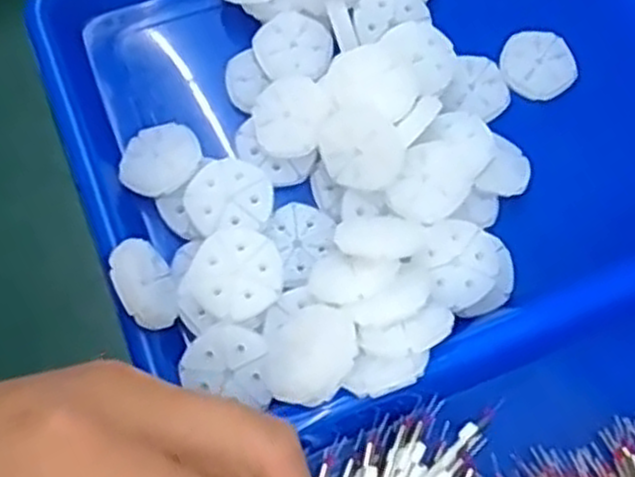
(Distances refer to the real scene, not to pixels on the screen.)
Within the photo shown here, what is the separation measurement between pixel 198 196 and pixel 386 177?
0.084 m

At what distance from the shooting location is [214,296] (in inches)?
12.88

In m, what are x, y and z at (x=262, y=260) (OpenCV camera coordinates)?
(-0.023, 0.009, 0.331)

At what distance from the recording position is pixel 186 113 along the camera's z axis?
380mm

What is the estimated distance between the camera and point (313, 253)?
355 mm

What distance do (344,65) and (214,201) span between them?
8.5 centimetres

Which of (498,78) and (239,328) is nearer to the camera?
(239,328)

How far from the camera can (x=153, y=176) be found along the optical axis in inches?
14.09

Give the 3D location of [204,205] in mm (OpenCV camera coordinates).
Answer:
(-50, -15, 349)

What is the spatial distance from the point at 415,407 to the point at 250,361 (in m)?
0.070

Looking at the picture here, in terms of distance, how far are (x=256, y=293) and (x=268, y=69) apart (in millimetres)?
115

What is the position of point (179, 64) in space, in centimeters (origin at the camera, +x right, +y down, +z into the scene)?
(-7.0, -8.8, 39.3)

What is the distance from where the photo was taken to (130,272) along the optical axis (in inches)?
12.36

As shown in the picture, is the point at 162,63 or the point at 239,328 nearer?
the point at 239,328

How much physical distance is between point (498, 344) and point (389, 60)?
132 millimetres

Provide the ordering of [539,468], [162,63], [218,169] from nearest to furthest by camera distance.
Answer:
[539,468] → [218,169] → [162,63]

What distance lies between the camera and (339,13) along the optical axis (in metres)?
0.370

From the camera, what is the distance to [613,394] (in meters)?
0.347

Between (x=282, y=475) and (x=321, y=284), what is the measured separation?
0.108 meters

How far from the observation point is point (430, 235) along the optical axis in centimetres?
34.0

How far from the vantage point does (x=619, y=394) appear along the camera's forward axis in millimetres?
347

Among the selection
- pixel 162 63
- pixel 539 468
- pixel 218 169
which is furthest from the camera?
pixel 162 63
